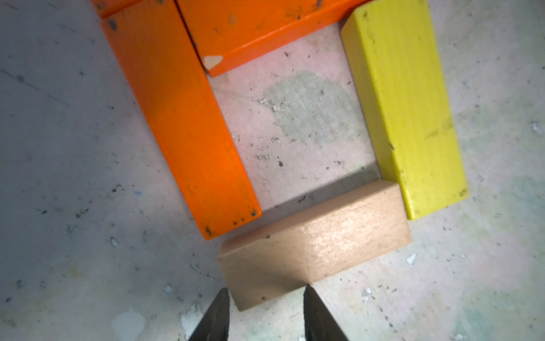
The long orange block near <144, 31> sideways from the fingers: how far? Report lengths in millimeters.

Approximately 45 millimeters left.

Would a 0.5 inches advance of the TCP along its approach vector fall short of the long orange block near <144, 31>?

Yes.

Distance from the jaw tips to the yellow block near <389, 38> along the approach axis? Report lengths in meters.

Around 0.031 meters forward.

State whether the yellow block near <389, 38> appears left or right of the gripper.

right

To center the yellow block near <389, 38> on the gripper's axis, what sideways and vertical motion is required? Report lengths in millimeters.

Move the gripper 50 millimeters right and 102 millimeters up.

